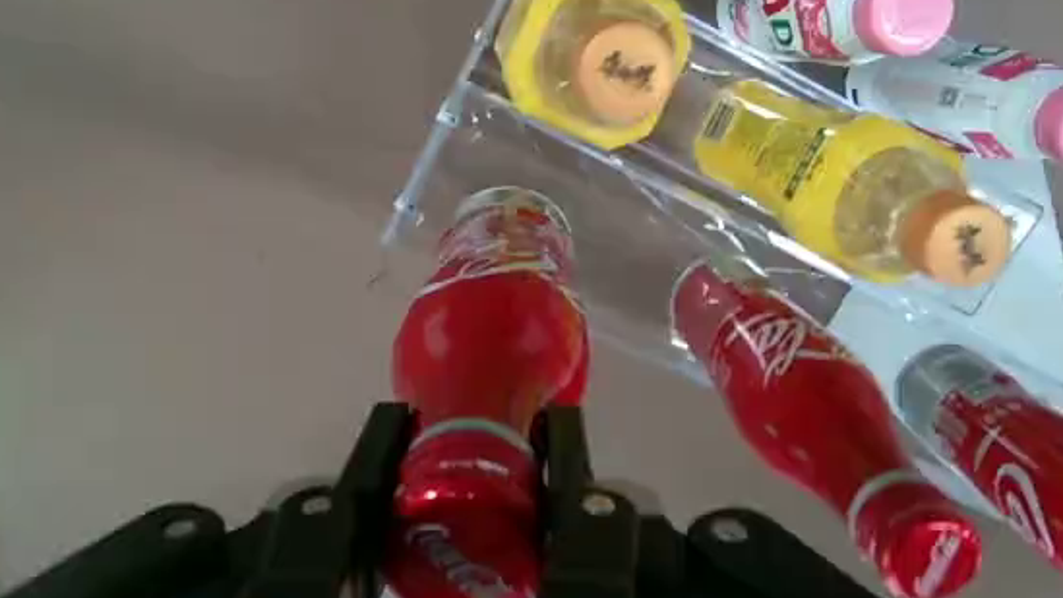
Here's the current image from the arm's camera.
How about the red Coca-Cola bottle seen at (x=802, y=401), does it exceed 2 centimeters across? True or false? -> true
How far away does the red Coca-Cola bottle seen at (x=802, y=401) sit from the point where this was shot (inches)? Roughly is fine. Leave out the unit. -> 10
